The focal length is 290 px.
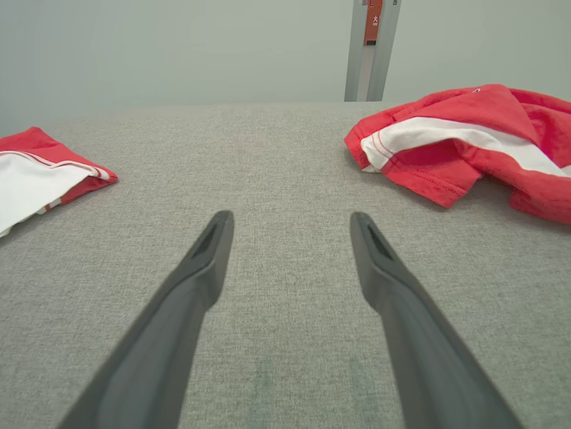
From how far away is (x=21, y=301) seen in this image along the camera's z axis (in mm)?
181

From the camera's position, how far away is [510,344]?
16.1 cm

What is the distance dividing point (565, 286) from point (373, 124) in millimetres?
184

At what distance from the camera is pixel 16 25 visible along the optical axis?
0.565m

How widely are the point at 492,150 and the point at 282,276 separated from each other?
18.2 centimetres

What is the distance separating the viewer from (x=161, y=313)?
0.067m

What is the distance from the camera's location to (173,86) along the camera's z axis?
26.41 inches

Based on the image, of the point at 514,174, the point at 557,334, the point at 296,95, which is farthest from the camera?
the point at 296,95

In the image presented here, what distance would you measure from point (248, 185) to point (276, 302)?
0.116 meters

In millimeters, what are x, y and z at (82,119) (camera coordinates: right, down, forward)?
(-287, -134, 397)

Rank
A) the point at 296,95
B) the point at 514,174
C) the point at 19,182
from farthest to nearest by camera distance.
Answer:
the point at 296,95 → the point at 19,182 → the point at 514,174

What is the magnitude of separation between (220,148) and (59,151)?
0.165 metres

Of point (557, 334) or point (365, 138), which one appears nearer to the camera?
point (557, 334)

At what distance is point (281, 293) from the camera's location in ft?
0.601

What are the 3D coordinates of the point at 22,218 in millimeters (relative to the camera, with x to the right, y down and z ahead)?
(-205, 4, 217)

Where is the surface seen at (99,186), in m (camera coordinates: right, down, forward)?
(-0.168, -0.026, 0.258)

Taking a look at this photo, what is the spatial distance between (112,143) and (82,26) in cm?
46.5

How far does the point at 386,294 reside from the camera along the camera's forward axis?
0.078 metres

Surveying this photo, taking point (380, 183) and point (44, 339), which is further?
point (380, 183)

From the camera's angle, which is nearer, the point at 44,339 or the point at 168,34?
the point at 44,339

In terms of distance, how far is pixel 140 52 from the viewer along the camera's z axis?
62.1 centimetres

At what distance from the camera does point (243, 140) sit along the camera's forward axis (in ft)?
1.049

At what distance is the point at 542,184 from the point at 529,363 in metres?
0.122
